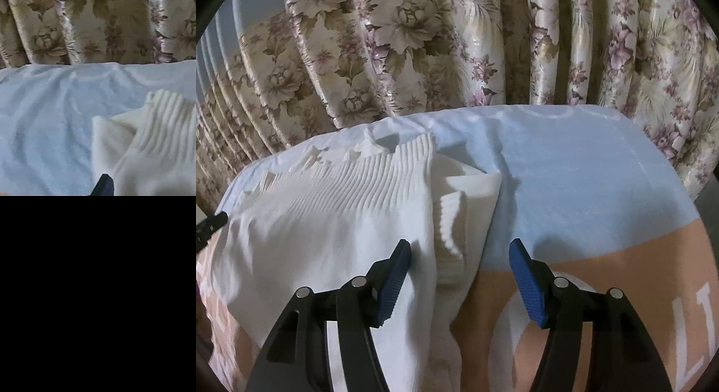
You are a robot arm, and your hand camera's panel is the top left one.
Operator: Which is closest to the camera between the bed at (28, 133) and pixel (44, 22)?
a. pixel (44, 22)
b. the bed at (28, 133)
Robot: b
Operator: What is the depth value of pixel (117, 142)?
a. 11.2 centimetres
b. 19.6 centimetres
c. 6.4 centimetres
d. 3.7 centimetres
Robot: b
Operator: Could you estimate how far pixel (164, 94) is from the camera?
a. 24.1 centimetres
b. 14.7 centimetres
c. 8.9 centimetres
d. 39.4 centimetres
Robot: a
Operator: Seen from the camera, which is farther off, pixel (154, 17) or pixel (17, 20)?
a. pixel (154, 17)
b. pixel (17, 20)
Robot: b
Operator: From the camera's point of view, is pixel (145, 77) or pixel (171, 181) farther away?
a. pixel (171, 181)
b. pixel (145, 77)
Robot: b
